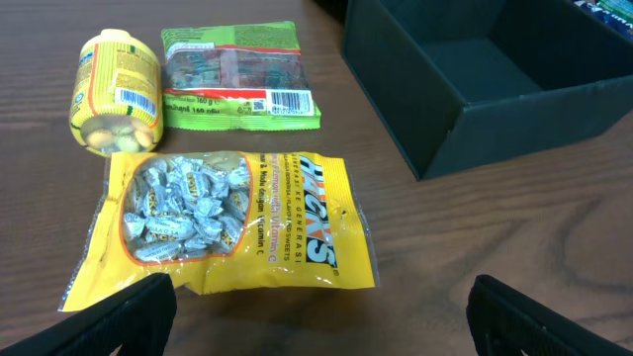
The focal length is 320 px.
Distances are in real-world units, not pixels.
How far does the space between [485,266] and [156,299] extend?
214mm

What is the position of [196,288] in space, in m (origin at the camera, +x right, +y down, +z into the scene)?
(-0.068, 0.061, 0.177)

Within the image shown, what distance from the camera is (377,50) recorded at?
28.2 centimetres

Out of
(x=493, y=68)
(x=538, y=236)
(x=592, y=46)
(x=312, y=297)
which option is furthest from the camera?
(x=493, y=68)

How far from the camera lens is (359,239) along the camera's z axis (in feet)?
0.665

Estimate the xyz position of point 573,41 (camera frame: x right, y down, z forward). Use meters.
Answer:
(0.243, -0.132, 0.304)

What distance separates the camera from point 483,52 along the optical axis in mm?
380

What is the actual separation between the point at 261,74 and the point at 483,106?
0.180 meters

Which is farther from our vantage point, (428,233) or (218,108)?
(218,108)

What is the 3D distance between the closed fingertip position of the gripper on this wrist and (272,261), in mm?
92

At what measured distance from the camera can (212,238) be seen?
7.46 inches

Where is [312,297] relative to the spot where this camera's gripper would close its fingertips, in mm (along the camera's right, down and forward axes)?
(-4, 41, 107)

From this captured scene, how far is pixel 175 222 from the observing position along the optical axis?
0.607 ft

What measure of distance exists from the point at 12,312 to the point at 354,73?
12.55 inches

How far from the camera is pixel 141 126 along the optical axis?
0.224m

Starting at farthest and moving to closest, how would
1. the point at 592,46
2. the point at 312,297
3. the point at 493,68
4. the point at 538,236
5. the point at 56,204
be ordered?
1. the point at 493,68
2. the point at 592,46
3. the point at 538,236
4. the point at 56,204
5. the point at 312,297

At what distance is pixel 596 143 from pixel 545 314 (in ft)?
1.094

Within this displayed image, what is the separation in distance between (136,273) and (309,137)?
165mm

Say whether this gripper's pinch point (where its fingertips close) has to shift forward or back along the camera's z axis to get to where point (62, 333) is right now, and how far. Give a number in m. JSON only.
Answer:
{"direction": "back", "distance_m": 0.036}

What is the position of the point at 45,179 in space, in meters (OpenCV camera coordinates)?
(-0.201, 0.000, 0.233)

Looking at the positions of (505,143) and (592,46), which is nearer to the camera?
(505,143)

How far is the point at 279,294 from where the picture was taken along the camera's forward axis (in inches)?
7.92

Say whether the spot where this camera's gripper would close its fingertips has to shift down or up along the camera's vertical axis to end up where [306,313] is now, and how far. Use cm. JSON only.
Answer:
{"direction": "down", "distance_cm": 4.9}

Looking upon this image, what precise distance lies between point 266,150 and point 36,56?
255 millimetres

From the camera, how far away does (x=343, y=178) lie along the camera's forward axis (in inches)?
9.81

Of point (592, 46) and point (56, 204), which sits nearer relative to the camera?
point (56, 204)

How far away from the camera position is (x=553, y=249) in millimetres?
237
